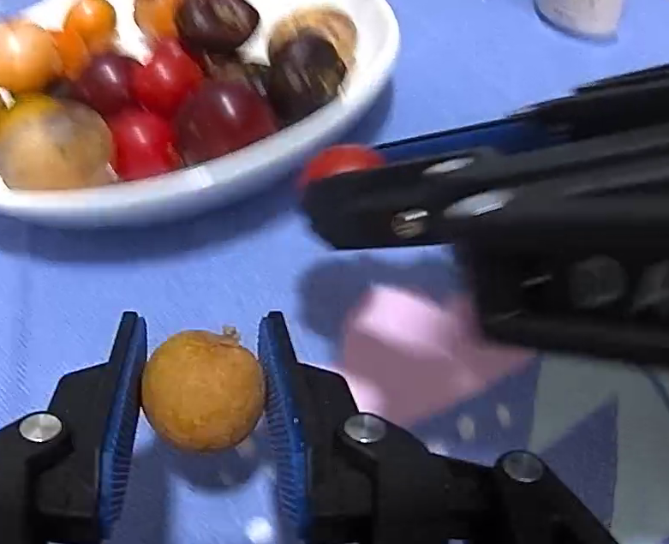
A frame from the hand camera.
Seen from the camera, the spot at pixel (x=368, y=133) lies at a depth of 24.0 cm.
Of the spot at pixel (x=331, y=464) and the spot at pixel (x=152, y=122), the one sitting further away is the spot at pixel (x=152, y=122).
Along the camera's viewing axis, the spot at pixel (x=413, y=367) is 16.8 cm out.
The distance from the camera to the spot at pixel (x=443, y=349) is 17.2 cm.
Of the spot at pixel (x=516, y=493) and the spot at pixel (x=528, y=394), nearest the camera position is the spot at pixel (x=516, y=493).
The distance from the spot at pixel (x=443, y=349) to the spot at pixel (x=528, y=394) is 3.3 cm.
